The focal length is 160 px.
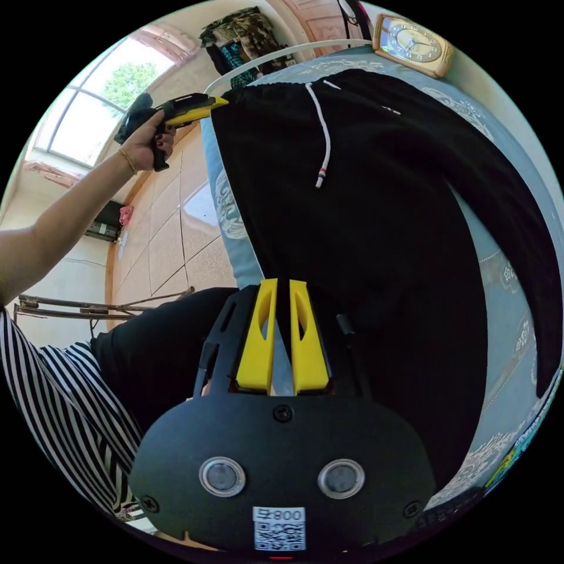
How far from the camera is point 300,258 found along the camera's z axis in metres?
0.132

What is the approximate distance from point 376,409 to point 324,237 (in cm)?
11.9

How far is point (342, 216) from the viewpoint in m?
0.122

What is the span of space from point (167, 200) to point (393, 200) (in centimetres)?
222.7

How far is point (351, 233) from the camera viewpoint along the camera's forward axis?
0.120 metres

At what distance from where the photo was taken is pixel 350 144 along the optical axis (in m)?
0.118

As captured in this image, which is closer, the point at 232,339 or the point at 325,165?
the point at 232,339

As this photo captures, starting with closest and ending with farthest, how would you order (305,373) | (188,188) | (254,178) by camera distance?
(305,373), (254,178), (188,188)

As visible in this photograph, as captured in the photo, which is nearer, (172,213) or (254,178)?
(254,178)

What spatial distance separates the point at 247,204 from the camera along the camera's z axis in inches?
5.81

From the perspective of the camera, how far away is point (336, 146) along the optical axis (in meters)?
0.124

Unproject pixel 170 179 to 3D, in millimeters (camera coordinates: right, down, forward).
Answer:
(-1478, -1430, 1609)

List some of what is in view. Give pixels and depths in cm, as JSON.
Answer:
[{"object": "white drawstring", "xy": [327, 141], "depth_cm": 12.5}]

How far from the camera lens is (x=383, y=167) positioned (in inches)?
4.30

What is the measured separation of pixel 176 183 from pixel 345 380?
230.1 cm

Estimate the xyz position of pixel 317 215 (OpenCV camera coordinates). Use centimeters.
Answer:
(3.0, -6.1, 12.9)

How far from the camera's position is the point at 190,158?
1.479m

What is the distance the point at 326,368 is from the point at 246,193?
0.164 metres
